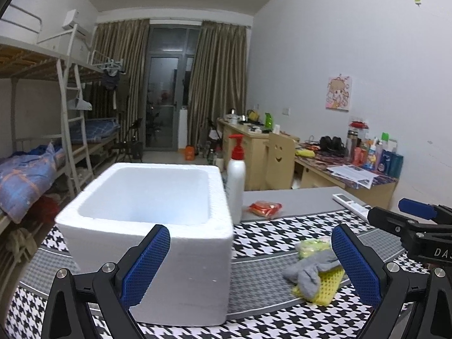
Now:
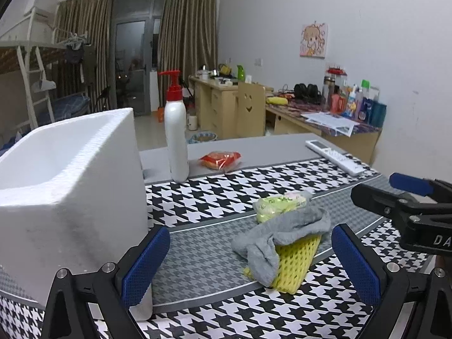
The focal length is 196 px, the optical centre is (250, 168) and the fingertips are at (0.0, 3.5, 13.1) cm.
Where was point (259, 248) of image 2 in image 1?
[307, 273]
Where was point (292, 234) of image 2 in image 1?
[328, 264]
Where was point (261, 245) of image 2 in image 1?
[308, 270]
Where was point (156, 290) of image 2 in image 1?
[227, 304]
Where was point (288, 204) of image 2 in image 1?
[323, 245]
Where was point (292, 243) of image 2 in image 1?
[327, 271]
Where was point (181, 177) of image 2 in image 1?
[235, 220]
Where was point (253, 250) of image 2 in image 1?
[303, 274]
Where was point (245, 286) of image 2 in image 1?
[293, 301]
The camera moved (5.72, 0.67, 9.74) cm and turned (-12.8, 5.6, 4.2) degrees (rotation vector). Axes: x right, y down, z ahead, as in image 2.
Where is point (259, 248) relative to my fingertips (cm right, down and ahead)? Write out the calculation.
Match in image 1: (307, 273)
Lens distortion: too large to triangulate
Estimated depth ~ 18.7 cm
Right of the camera ~ 1.0 cm
Down from the camera ~ 8.1 cm
Offset = (right, down, depth) - fingertips = (1.0, 8.1, 18.7) - (0.0, 3.5, 13.1) = (1.0, 4.6, 5.6) cm
Between the fingers? no
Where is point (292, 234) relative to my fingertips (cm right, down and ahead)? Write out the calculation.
Match in image 1: (328, 264)
Lens distortion: too large to triangulate
Estimated depth ~ 20.2 cm
Right of the camera ~ 4.6 cm
Down from the camera ~ 7.2 cm
Offset = (right, down, depth) - fingertips = (4.6, 7.2, 20.2) - (0.0, 3.5, 13.1) = (4.6, 3.7, 7.1) cm
Between the fingers? no
